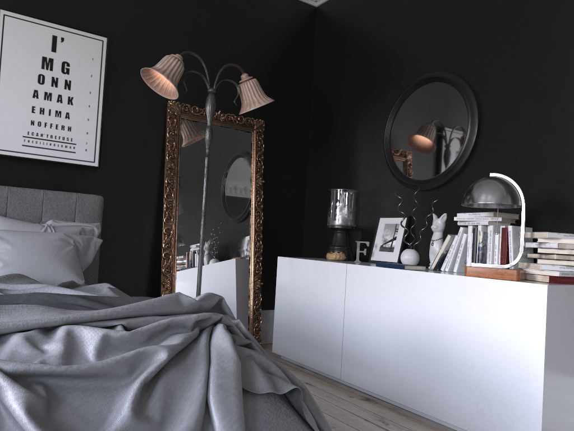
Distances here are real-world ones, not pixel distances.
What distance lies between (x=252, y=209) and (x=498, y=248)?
2380 mm

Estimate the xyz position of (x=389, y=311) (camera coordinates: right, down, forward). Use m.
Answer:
(0.67, 0.63, 3.24)

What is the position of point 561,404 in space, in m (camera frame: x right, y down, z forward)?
(1.37, 0.94, 2.47)

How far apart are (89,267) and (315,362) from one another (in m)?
1.90

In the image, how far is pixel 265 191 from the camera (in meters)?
4.95

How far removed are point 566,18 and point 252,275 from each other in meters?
3.13

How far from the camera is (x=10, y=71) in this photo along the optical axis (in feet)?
12.0

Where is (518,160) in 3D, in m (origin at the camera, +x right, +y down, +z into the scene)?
(1.53, -0.36, 3.28)

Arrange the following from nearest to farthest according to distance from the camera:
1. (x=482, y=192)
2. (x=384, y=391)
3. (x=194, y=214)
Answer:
(x=482, y=192), (x=384, y=391), (x=194, y=214)

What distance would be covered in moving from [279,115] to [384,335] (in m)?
2.64

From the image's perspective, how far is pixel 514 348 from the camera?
251cm

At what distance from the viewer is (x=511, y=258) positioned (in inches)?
114

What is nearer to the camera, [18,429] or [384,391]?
[18,429]

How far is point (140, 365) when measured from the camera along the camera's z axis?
1.54 metres

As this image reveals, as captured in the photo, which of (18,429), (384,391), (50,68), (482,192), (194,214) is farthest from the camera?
(194,214)

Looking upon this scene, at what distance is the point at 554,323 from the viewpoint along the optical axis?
243cm

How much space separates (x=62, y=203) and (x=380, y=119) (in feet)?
8.87

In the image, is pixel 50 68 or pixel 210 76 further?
pixel 210 76

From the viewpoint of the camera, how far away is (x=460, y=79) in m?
3.68

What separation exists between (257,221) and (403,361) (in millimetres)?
2106

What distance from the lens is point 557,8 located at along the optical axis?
316 cm

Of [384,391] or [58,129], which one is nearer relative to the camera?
[384,391]

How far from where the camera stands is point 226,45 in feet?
15.5
